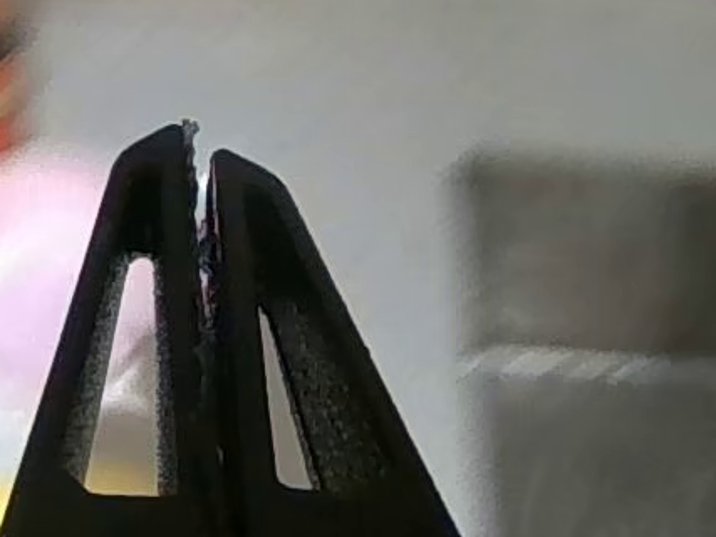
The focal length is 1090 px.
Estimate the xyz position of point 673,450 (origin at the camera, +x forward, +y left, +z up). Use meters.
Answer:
(0.757, -0.188, -0.112)

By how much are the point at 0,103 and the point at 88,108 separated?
0.068 meters

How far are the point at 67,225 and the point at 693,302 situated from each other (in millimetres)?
400

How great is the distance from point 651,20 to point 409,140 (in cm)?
16.0

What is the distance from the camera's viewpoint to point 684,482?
747 millimetres

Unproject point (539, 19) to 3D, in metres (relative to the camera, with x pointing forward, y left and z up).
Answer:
(0.654, -0.098, 0.141)

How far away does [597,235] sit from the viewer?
68.8 centimetres

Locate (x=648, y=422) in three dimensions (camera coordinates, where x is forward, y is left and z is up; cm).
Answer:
(76.4, -17.6, -9.5)

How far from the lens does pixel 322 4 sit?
2.108ft

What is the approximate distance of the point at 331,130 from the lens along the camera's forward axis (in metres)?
0.601

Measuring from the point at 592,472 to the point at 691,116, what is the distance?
0.777ft

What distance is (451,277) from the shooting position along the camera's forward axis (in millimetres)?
566

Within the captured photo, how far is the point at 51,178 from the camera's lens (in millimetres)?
553

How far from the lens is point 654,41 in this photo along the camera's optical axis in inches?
25.71

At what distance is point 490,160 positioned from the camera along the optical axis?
0.602 meters

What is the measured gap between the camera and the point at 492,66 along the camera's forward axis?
63.3 cm
